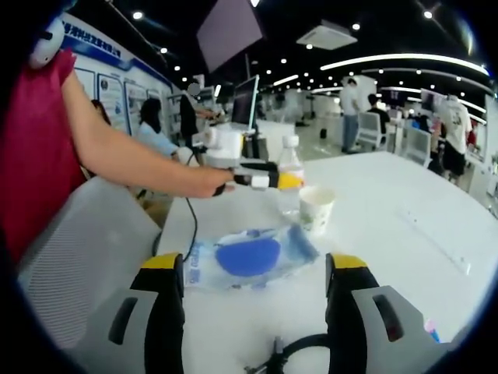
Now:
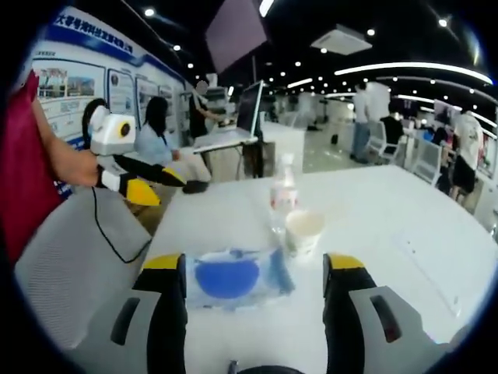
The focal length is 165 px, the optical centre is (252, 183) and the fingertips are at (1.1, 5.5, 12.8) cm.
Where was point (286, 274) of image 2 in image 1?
[307, 243]
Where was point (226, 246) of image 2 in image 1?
[241, 229]
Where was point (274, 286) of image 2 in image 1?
[298, 256]
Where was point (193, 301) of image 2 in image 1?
[218, 284]
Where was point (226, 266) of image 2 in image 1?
[245, 246]
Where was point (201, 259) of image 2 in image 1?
[220, 242]
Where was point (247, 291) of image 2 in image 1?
[272, 266]
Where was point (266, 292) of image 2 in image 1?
[291, 263]
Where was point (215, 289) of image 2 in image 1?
[239, 268]
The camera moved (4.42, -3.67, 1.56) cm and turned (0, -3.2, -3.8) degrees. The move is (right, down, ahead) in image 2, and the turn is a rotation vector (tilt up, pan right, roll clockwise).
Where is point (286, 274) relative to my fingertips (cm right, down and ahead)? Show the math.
Match in image 1: (307, 243)
Lens distortion: large, but it mostly cancels out here
Corrected for the turn = (307, 243) rotated by (0, 3.2, 3.8) degrees = (313, 248)
Parallax in x = 313 - 286 = 27 px
Pixels from centre = 313 - 252 = 61 px
Depth = (focal length * move right - pixels from centre * move ahead) / parallax = (165 * 4.42 - 61 * 1.56) / 27 = (729.3 - 95.16) / 27 = 634.14 / 27 = 23.5 cm
Right of the camera ~ 5.5 cm
Down from the camera ~ 14.6 cm
Offset = (right, down, depth) - fingertips = (5.5, 14.6, 23.5) - (1.1, 5.5, 12.8) = (4.4, 9.1, 10.7) cm
Between the fingers? no
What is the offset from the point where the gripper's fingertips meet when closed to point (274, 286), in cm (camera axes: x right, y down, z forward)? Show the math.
Match in image 1: (298, 256)
Lens distortion: large, but it mostly cancels out here
Corrected for the turn = (298, 256) rotated by (0, 3.2, 3.8) degrees = (303, 260)
Parallax in x = 303 - 274 = 29 px
Pixels from centre = 303 - 252 = 51 px
Depth = (focal length * move right - pixels from centre * move ahead) / parallax = (165 * 4.42 - 51 * 1.56) / 29 = (729.3 - 79.56) / 29 = 649.74 / 29 = 22.4 cm
Right of the camera ~ 3.5 cm
Down from the camera ~ 16.3 cm
Offset = (right, down, depth) - fingertips = (3.5, 16.3, 22.4) - (1.1, 5.5, 12.8) = (2.4, 10.8, 9.6) cm
Between the fingers? no
